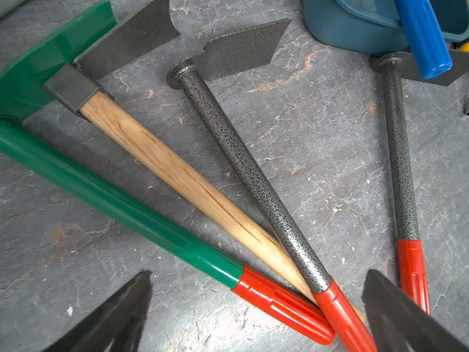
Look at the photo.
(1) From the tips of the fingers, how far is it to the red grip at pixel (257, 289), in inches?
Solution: 4.4 in, roughly.
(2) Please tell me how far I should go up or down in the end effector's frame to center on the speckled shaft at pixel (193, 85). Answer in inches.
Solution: Move 2.5 in up.
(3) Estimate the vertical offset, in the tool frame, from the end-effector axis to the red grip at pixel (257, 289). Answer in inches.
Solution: Move the gripper 3.6 in down.
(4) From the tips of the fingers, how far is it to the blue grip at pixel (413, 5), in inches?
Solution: 12.1 in, roughly.
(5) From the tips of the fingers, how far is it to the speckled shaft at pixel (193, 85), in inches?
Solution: 6.5 in, roughly.
